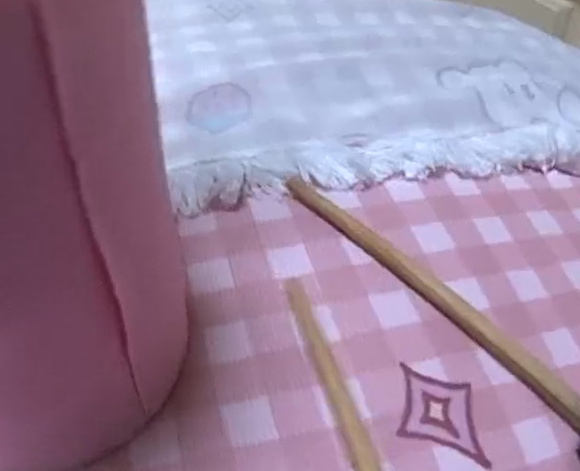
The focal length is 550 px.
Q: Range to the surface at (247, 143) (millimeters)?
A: Depth: 201 mm.
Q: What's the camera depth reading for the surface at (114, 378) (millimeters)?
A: 106 mm.
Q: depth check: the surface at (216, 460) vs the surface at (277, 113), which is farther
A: It would be the surface at (277, 113).
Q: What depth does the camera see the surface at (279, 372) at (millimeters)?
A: Somewhere near 138 mm.
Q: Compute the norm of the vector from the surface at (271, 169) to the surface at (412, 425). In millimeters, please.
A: Roughly 100 mm in a straight line.
